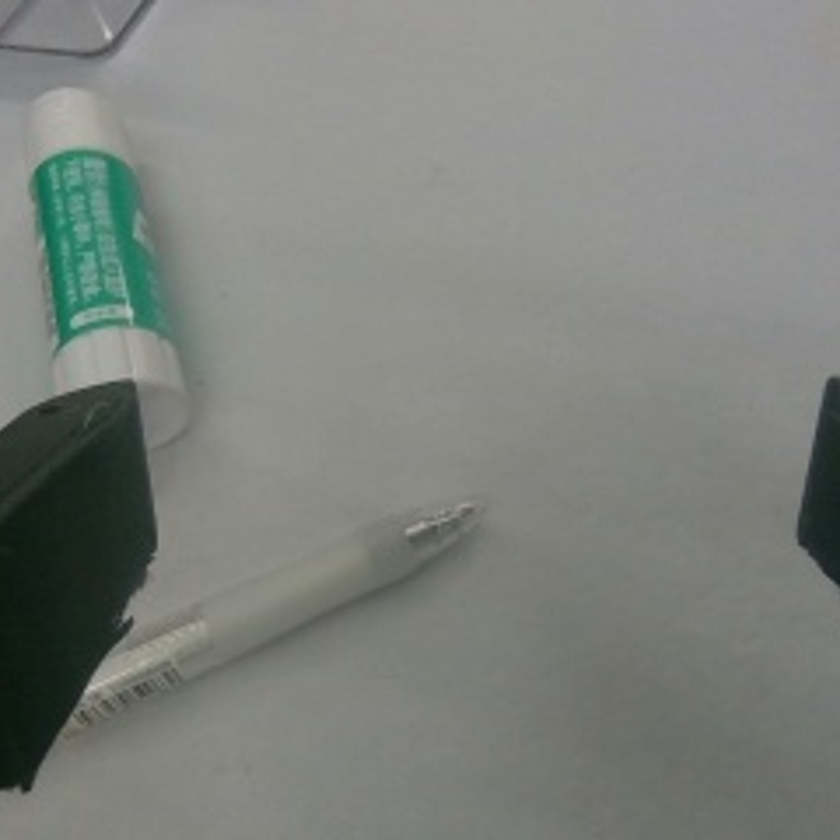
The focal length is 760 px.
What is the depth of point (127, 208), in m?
0.175
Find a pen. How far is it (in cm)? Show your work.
Pixel: (281, 600)
Edge pixels: (251, 580), (277, 634)
Apparent size = √((277 − 251)² + (634 − 580)²) = 60 px
Real size ≈ 1.1 cm
Distance = focal length × real size ÷ apparent size = 760 × 1.1 ÷ 60 = 13.9 cm
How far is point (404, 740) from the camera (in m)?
0.131
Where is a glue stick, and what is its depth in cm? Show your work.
Pixel: (106, 295)
Edge pixels: (45, 282), (151, 258)
Apparent size = √((151 − 45)² + (282 − 258)²) = 109 px
Real size ≈ 2.2 cm
Distance = focal length × real size ÷ apparent size = 760 × 2.2 ÷ 109 = 15.3 cm
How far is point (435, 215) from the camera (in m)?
0.193
